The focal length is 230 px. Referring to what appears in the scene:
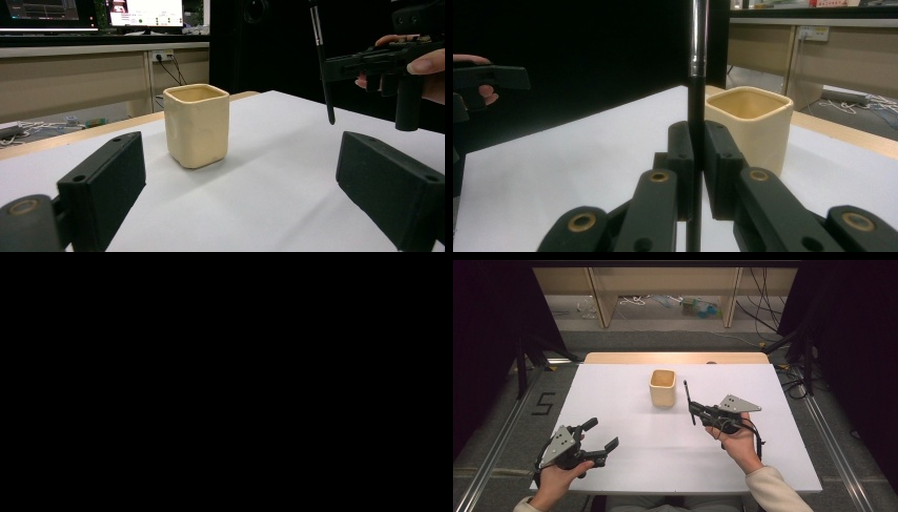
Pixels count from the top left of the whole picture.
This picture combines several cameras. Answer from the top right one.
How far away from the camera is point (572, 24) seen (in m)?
0.617

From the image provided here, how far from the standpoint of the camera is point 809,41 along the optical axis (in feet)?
4.704

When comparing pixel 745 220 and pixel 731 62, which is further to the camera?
pixel 731 62

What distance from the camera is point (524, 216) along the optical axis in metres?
0.276

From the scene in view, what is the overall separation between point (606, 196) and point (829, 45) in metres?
1.587

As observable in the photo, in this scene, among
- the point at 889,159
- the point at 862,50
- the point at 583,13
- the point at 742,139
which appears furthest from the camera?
the point at 862,50

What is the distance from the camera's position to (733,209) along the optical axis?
7.7 cm

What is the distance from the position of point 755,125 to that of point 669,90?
0.413 m

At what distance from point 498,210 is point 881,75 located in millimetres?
1710

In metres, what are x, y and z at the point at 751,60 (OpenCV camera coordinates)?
(0.597, -0.511, 1.774)

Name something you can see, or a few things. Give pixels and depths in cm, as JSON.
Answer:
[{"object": "pen", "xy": [696, 79], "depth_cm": 8.1}]

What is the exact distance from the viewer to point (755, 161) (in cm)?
24.4

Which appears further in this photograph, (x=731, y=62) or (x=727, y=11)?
(x=731, y=62)

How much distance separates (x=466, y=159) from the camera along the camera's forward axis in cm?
39.5

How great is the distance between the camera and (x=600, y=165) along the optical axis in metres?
0.353

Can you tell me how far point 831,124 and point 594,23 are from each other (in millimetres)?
648

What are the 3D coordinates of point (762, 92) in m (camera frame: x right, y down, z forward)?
(0.107, -0.041, 0.280)

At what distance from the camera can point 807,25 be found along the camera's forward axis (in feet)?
4.554
